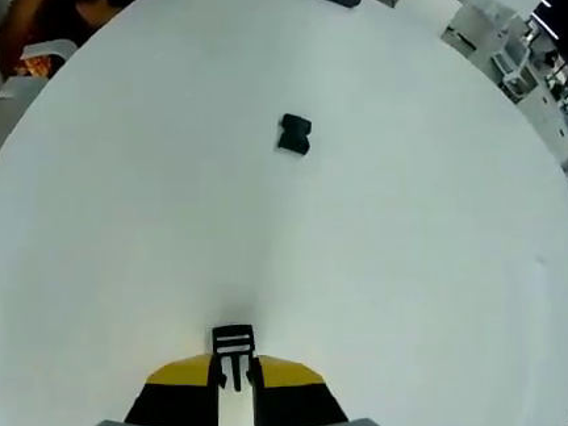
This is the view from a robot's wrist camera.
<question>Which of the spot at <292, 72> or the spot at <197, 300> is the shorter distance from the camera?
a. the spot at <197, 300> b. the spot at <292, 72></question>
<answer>a</answer>
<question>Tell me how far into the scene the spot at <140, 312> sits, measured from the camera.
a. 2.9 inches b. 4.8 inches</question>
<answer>b</answer>
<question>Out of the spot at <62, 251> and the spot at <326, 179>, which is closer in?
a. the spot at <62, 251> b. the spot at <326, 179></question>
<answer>a</answer>
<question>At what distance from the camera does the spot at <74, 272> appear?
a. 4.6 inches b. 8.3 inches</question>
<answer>a</answer>
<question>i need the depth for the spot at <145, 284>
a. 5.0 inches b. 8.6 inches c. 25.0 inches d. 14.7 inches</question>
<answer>a</answer>
